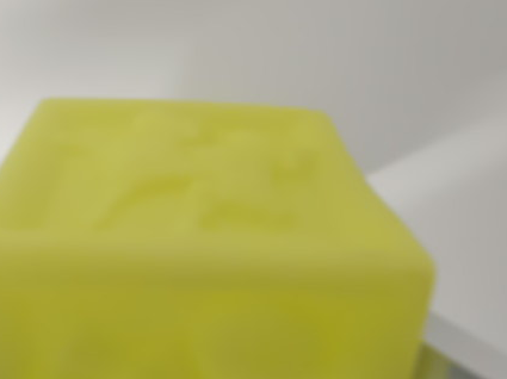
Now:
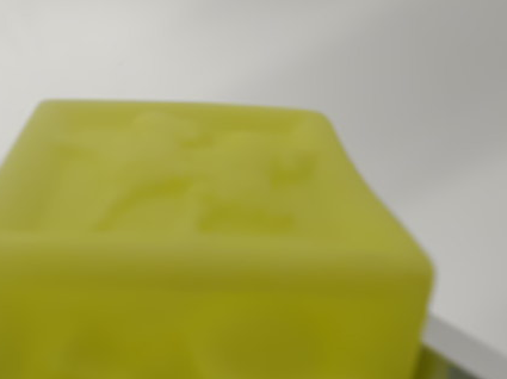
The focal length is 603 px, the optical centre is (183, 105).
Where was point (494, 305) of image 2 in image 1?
out of view
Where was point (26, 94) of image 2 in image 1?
out of view
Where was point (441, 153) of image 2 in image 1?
out of view
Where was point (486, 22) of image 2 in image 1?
out of view
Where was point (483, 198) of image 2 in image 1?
out of view
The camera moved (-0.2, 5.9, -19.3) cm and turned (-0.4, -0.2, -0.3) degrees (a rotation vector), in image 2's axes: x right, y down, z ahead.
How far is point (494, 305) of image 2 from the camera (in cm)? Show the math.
Match in image 1: out of view, so can't triangulate
Depth: about 41.2 cm
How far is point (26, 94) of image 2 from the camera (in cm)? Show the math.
Match in image 1: out of view, so can't triangulate
Depth: about 37.3 cm
